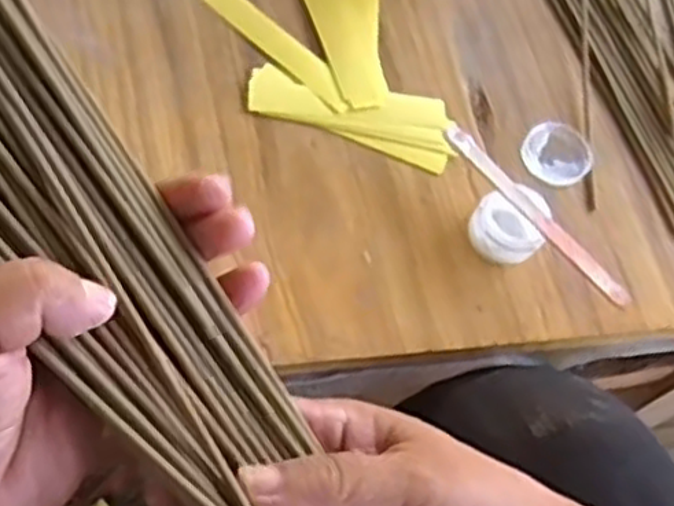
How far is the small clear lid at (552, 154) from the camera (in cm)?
49.0
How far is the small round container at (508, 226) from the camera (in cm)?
45.1
